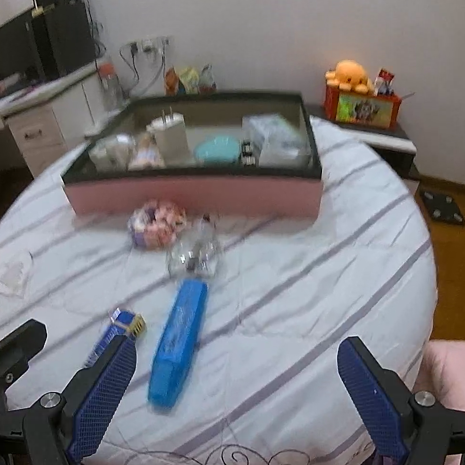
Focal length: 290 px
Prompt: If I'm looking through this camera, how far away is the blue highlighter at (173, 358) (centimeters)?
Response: 18.8 cm

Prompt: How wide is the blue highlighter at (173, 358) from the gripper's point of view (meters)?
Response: 0.026 m

